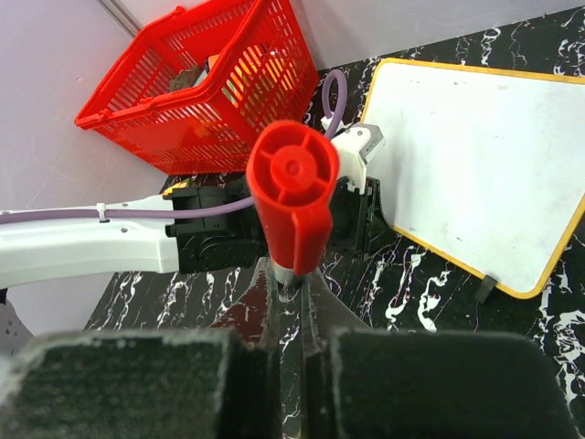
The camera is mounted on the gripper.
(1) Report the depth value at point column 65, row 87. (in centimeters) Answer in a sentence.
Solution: The camera is separated from point column 65, row 87 by 76.3 centimeters.
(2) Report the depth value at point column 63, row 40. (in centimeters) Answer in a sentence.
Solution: The camera is separated from point column 63, row 40 by 75.6 centimeters.
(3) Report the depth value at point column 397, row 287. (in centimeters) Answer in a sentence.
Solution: The camera is separated from point column 397, row 287 by 46.4 centimeters.
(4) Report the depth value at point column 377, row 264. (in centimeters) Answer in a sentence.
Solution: The camera is separated from point column 377, row 264 by 49.5 centimeters.
